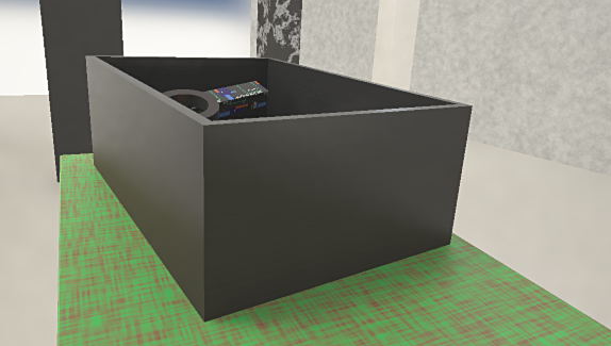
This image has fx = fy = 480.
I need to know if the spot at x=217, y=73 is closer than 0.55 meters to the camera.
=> nope
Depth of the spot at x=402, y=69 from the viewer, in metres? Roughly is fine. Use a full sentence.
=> Judging by eye, the spot at x=402, y=69 is 2.2 meters from the camera.
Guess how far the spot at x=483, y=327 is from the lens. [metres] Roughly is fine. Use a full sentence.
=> From the lens, the spot at x=483, y=327 is about 0.5 meters away.
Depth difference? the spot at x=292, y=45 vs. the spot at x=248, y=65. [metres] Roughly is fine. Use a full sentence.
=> Along the optical axis, the spot at x=292, y=45 is offset behind the spot at x=248, y=65 by 1.2 meters.
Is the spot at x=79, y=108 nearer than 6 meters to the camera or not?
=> yep
